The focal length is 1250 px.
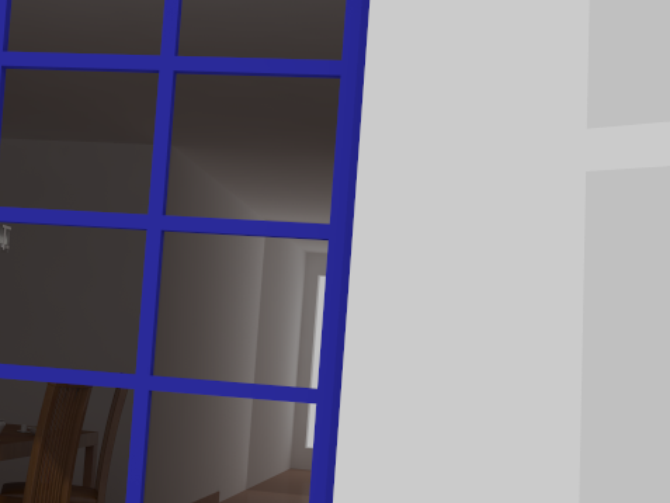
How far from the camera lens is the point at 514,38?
8.12ft

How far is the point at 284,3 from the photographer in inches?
186

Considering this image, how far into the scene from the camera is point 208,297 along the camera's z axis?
9.25 m

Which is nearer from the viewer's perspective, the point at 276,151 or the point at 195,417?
the point at 276,151

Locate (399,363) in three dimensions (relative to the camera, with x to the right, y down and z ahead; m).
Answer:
(0.12, 0.22, 2.43)

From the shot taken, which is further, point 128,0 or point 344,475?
point 128,0

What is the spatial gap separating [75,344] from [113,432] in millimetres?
2309

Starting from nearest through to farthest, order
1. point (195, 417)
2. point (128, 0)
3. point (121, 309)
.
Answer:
point (128, 0)
point (121, 309)
point (195, 417)

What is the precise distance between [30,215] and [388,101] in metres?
0.80

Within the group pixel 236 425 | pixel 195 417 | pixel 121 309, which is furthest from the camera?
pixel 236 425

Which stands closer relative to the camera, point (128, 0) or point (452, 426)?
point (452, 426)

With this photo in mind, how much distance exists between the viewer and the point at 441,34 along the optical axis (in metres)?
2.49

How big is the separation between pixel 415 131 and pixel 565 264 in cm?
39

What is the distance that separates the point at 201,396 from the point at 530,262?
6985mm

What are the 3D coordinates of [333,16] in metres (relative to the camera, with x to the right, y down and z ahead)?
(-0.01, -0.90, 4.86)

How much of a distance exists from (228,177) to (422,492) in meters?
6.85

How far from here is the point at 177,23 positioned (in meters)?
2.64

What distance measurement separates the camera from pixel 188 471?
29.2 feet

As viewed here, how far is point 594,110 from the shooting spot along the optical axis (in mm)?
2443

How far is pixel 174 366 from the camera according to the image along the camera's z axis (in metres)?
8.29

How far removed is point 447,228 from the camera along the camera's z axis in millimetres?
2449

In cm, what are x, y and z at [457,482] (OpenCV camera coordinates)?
(23, 44, 240)

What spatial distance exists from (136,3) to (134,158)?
3.16 meters
